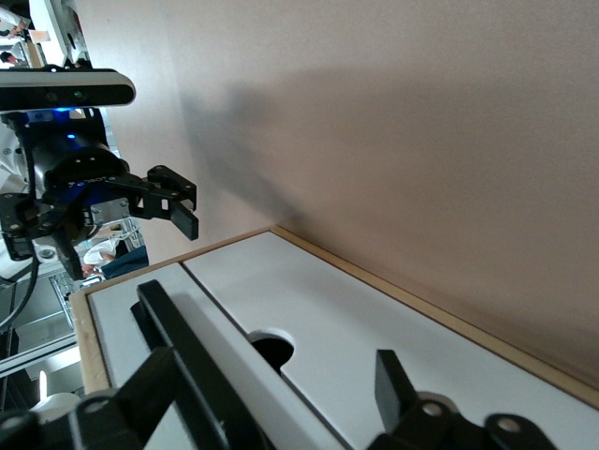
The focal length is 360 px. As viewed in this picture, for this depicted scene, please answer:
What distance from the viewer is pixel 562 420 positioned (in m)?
0.150

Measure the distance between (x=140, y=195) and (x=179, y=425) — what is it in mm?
262

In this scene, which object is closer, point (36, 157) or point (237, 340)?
point (237, 340)

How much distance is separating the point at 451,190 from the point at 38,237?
35.5cm

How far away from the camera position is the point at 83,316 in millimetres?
272

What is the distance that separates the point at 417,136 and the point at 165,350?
0.173 metres

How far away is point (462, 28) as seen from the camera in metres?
0.169

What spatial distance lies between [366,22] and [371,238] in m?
0.145

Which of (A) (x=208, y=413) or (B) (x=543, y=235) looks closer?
(A) (x=208, y=413)

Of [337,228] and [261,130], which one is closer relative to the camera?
[337,228]

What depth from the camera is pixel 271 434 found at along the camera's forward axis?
0.161 metres

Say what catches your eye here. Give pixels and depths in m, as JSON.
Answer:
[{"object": "handle", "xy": [192, 361], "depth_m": 0.170}]

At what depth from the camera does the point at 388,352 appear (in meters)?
0.143

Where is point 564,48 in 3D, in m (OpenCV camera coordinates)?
(0.102, -0.069, 0.139)

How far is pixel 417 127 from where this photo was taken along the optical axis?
209 mm

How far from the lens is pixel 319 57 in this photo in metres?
0.261

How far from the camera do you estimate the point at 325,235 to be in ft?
1.072

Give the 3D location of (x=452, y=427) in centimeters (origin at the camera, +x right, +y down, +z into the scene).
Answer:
(4.2, 5.5, 9.9)
